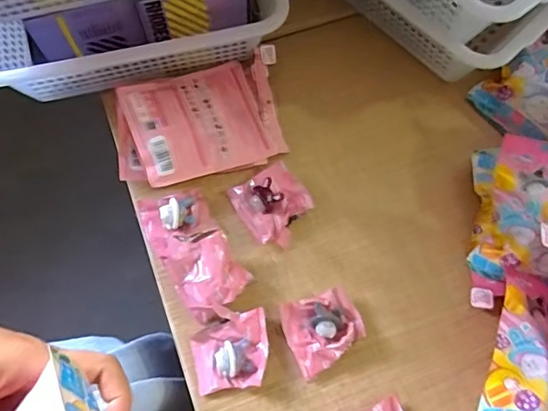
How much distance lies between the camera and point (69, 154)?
1.39 meters

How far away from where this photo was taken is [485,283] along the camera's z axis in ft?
1.76

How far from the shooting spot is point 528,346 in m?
0.47

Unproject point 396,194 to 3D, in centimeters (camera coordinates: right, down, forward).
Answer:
(14.3, -1.3, 58.2)

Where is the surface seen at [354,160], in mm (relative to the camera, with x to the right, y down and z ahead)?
(97, -53, 596)

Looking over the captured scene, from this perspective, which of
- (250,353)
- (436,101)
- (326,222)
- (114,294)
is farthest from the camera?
(114,294)

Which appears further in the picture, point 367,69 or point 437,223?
point 367,69

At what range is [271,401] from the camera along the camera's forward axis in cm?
50.0

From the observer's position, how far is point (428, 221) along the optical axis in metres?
0.57

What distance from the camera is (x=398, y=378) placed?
51.1 centimetres

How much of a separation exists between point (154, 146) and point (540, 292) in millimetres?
424

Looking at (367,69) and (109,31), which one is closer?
(109,31)

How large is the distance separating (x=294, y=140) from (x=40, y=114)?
1104 millimetres

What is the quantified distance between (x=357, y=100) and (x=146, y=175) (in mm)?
275

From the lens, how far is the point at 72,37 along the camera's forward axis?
0.54 metres

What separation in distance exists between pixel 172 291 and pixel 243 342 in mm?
95

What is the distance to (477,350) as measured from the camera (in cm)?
52.1

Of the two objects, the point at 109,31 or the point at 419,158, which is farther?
the point at 419,158

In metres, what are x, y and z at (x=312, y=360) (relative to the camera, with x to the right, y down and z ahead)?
(0.039, 0.156, 0.501)

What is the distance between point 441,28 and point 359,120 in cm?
13.9

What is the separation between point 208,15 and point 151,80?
0.11m

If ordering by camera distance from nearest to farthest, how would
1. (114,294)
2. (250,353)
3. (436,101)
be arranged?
(250,353) → (436,101) → (114,294)

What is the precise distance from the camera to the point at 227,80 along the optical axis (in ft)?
1.96
